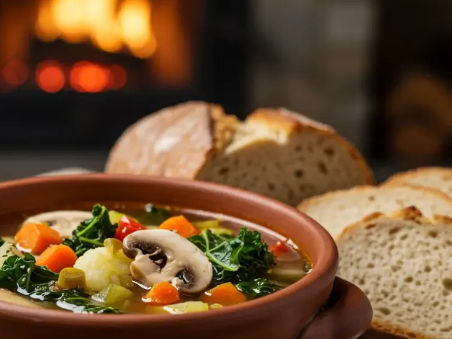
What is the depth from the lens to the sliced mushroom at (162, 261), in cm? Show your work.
Edges: (123, 251), (213, 270)
True size across the view ≈ 4.2 cm
Apparent size = √((213 - 123)² + (270 - 251)²) = 92 px
Focal length ≈ 1760 px
Depth = focal length × true size / apparent size = 1760 × 4.2 / 92 = 80.3 cm
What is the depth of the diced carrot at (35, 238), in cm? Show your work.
Edges: (14, 238), (62, 238)
True size across the view ≈ 2.3 cm
Apparent size = 62 - 14 = 48 px
Depth = focal length × true size / apparent size = 1760 × 2.3 / 48 = 84.3 cm
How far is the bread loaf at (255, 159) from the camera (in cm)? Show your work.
Edges: (118, 137), (373, 183)
True size across the view ≈ 15.1 cm
Apparent size = √((373 - 118)² + (183 - 137)²) = 259 px
Depth = focal length × true size / apparent size = 1760 × 15.1 / 259 = 102.6 cm
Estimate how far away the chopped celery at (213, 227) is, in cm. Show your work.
Edges: (192, 223), (233, 234)
True size across the view ≈ 2.1 cm
Apparent size = √((233 - 192)² + (234 - 223)²) = 42 px
Depth = focal length × true size / apparent size = 1760 × 2.1 / 42 = 88.0 cm
